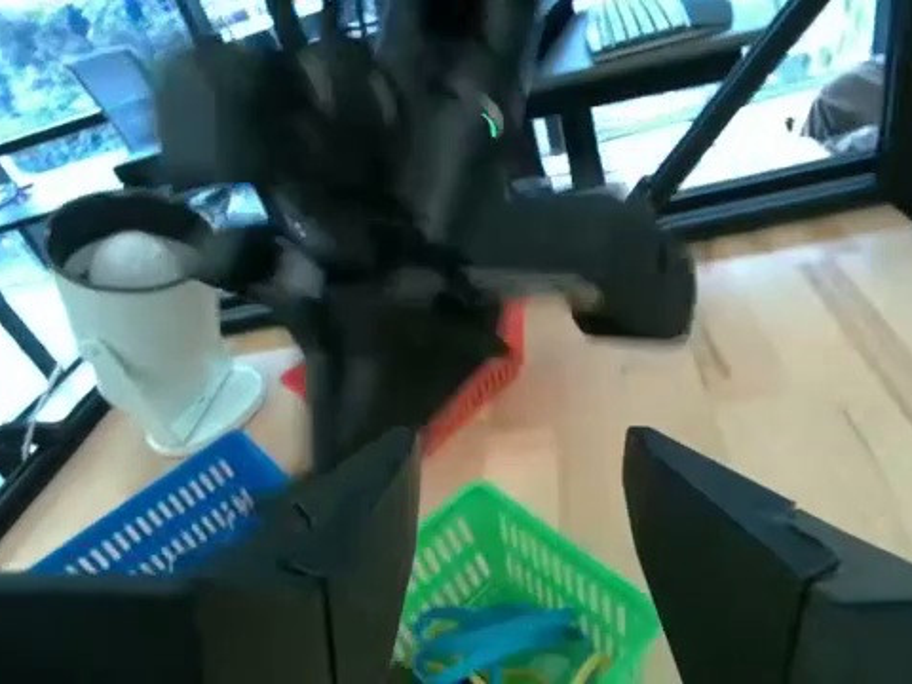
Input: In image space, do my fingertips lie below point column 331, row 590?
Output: no
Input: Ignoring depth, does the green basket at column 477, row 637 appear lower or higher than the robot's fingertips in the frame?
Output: lower
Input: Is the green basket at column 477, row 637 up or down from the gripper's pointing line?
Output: down
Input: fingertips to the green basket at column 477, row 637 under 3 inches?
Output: no
